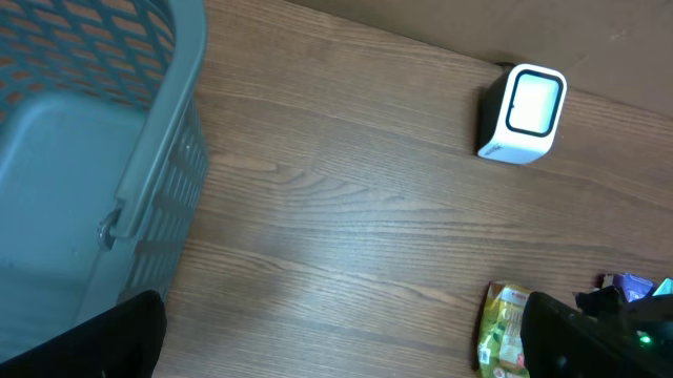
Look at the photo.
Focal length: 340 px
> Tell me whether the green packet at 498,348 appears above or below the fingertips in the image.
below
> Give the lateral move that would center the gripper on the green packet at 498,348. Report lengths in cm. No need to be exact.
right: 21 centimetres
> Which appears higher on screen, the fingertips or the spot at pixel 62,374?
the fingertips
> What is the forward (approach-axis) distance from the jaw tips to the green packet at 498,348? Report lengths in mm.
236 millimetres
